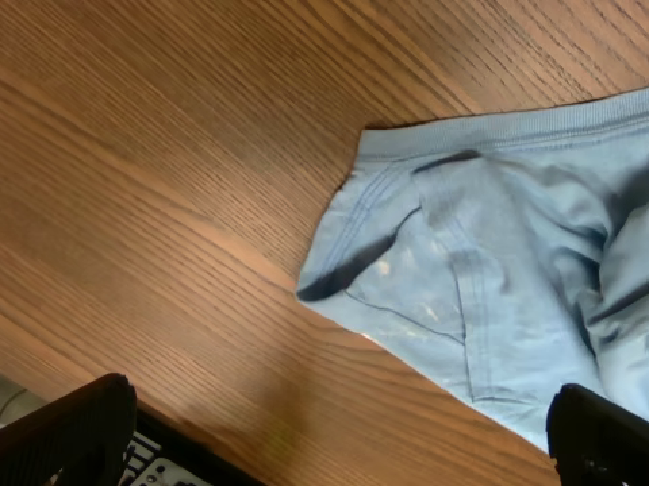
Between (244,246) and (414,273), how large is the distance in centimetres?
11.4

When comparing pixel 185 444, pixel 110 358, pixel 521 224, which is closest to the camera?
pixel 521 224

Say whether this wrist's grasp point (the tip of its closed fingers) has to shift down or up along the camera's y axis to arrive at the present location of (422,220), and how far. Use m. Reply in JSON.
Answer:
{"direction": "up", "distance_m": 0.047}

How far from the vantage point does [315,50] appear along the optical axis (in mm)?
235

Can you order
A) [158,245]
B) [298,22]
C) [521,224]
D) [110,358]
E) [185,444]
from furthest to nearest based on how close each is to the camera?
[185,444]
[110,358]
[158,245]
[521,224]
[298,22]

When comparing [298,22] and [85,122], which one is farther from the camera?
[85,122]

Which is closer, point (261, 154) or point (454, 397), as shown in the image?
point (261, 154)

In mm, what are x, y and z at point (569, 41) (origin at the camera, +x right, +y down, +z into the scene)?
(123, -102, 213)

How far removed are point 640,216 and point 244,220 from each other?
9.16 inches

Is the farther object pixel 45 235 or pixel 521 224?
pixel 45 235

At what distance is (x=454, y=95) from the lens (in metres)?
0.23

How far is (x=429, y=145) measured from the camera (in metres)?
0.24

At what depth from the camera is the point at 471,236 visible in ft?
0.85

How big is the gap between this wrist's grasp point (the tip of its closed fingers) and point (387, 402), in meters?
0.27

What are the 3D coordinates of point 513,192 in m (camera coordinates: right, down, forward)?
(0.108, -0.029, 0.246)

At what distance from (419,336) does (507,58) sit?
180mm

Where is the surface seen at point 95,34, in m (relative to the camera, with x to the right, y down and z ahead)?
(-0.128, -0.117, 0.251)

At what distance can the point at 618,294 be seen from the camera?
24.0cm

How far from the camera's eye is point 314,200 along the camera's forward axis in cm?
27.5

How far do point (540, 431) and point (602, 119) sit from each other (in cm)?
23.0

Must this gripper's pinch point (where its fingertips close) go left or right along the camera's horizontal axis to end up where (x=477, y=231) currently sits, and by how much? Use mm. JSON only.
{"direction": "right", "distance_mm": 88}

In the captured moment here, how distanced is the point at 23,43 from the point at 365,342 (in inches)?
11.16

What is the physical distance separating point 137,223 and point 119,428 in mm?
234

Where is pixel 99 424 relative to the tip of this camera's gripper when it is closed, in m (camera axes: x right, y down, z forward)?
(-0.046, 0.000, -0.011)

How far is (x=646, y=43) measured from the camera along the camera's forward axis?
0.21m

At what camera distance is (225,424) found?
15.19 inches

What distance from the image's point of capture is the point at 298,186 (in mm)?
272
